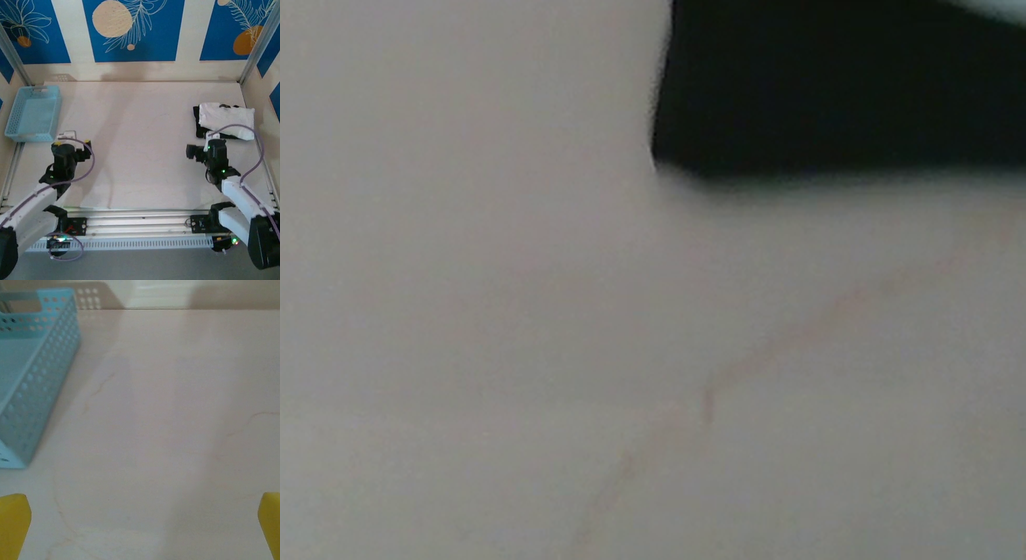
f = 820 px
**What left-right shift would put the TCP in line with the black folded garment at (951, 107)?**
It comes to 0.073 m to the right.

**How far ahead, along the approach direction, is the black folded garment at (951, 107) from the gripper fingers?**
0.104 m.

